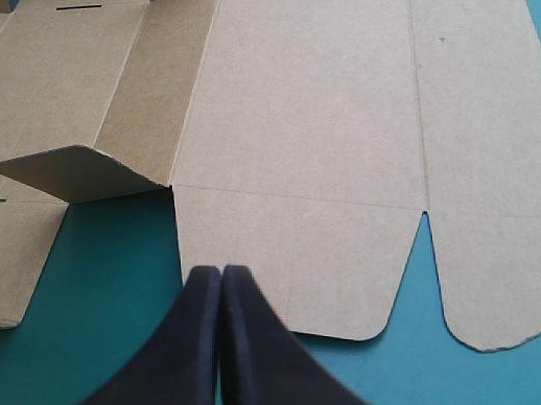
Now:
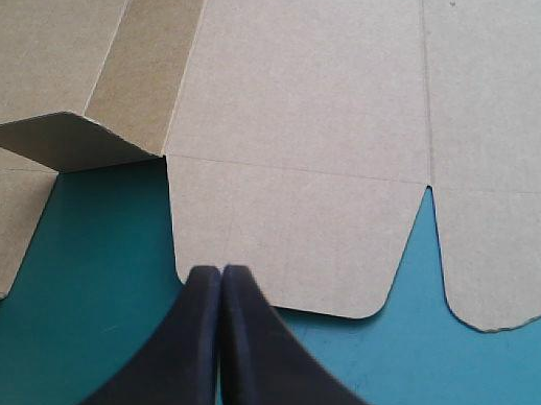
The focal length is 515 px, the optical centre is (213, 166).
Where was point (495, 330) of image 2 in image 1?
[493, 350]
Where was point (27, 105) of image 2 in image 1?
[38, 140]
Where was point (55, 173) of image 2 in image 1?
[66, 205]
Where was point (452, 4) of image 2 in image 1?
[441, 39]
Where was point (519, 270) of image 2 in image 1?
[514, 291]
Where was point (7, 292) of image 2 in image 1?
[20, 321]
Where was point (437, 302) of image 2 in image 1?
[436, 323]
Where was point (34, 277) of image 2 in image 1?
[46, 305]
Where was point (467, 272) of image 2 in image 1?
[464, 294]
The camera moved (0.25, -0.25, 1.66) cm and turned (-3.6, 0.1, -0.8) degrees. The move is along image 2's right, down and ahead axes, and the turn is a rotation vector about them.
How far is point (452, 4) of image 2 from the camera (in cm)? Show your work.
Same point in image 1: (441, 39)
Lens distortion: small
With the camera's turn undone = (441, 39) rotated by (3.6, -0.1, 0.8) degrees = (446, 7)
Parallax in x = 446 - 452 = -6 px, too small to triangulate
Depth by eye ~ 43.5 cm
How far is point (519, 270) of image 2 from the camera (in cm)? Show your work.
Same point in image 1: (514, 291)
Lens distortion: small
With the camera's turn undone = (514, 291) rotated by (3.6, -0.1, 0.8) degrees = (507, 261)
Parallax in x = 507 - 519 = -12 px
Pixels from centre = 507 - 213 = 294 px
Depth = (focal length * move right - pixels from centre * move ahead) / parallax = (515 * 0.25 - 294 * 1.66) / (-12) = (128.75 - 488.04) / (-12) = -359.29 / (-12) = 29.9 cm
